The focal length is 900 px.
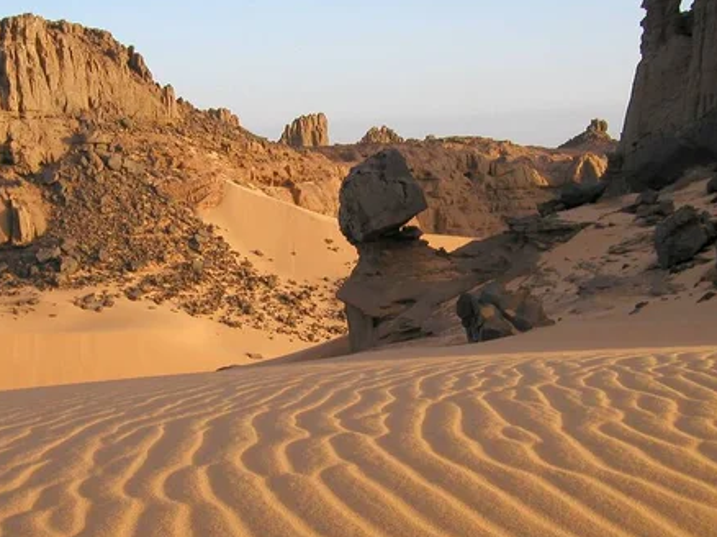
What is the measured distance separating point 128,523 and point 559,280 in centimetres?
1185

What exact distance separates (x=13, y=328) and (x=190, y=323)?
4330 mm

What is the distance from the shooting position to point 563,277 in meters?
14.0

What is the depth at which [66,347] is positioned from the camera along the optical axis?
67.8ft

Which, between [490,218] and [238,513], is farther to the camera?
[490,218]

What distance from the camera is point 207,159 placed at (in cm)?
3133

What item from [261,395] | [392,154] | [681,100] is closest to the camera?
[261,395]

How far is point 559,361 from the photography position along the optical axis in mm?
6724

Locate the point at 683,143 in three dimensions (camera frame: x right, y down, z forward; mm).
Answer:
(6542, -2520, 18227)

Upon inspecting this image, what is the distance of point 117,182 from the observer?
92.1 feet

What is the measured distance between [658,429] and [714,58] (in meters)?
16.4

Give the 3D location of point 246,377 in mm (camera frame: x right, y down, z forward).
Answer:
(-955, 927, 7597)

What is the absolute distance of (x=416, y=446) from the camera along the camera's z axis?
349 centimetres

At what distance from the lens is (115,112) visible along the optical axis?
3042cm

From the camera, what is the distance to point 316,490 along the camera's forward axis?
9.64 ft

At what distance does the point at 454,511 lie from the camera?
105 inches

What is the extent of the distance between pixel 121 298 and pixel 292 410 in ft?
66.5

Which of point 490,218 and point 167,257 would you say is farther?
point 490,218

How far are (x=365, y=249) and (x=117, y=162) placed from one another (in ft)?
49.8

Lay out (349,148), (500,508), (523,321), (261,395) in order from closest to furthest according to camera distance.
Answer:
1. (500,508)
2. (261,395)
3. (523,321)
4. (349,148)

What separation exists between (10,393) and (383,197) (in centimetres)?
776

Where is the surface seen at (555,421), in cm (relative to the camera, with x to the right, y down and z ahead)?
(85, 66, 386)

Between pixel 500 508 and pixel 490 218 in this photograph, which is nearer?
pixel 500 508
